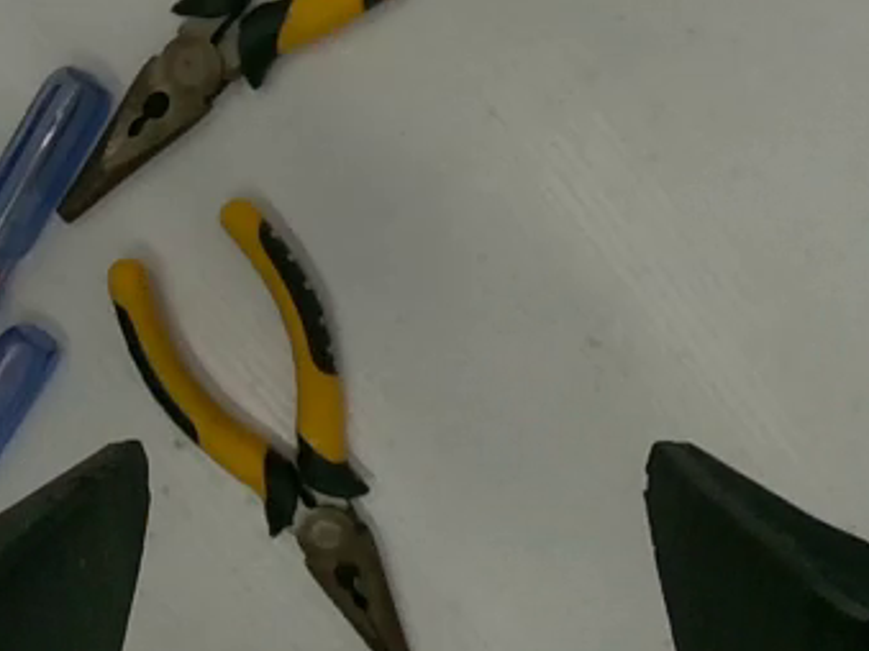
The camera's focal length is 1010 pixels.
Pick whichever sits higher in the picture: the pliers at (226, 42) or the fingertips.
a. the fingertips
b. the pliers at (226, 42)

b

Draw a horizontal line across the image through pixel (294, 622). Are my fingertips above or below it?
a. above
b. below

a

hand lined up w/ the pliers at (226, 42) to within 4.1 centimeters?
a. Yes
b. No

b

